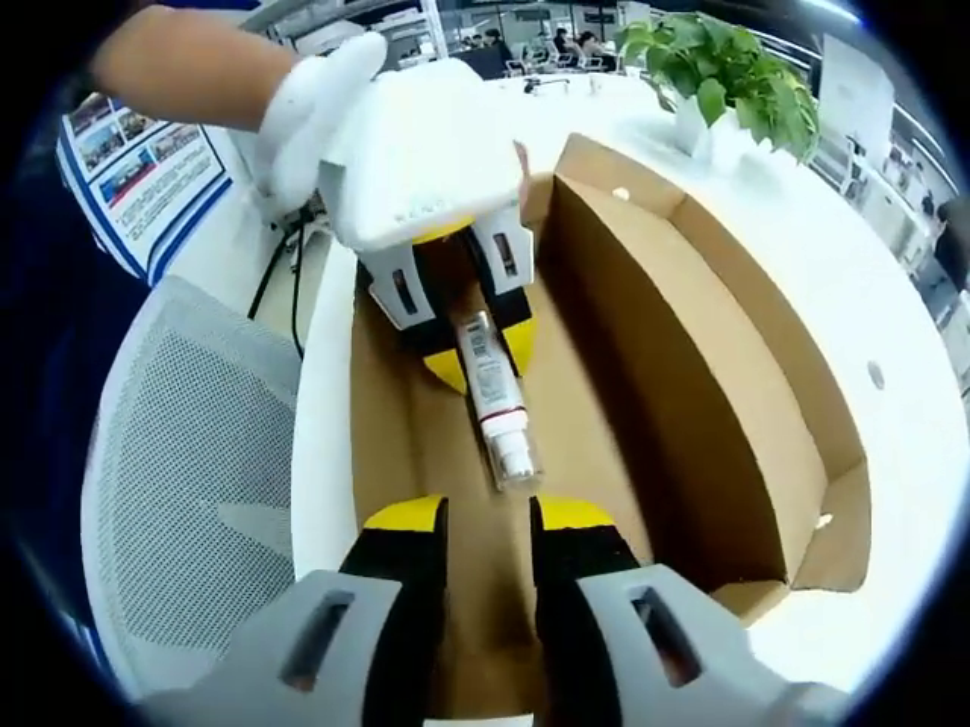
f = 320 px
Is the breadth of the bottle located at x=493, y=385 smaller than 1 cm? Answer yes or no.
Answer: no
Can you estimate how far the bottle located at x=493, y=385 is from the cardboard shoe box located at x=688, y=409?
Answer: 0.111 m
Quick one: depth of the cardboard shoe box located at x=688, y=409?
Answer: 0.131 m
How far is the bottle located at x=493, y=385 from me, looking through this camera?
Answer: 0.190 m
